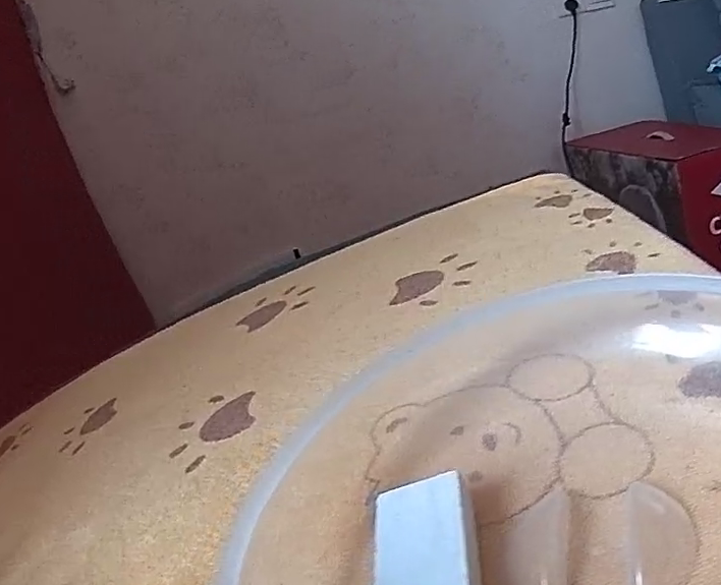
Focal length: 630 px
How far off is point [653, 412] from whoever took this picture? (in metres) Answer: I'd say 0.206 meters.
What depth does the camera see point [566, 89] at? (in metres) Answer: Roughly 1.600 meters.
Work out how far point [220, 227] is from the camera's viewpoint. (in metres) Answer: Estimated at 1.699 meters.
Depth reading at point [497, 558]? (in metres) Answer: The depth is 0.176 meters.
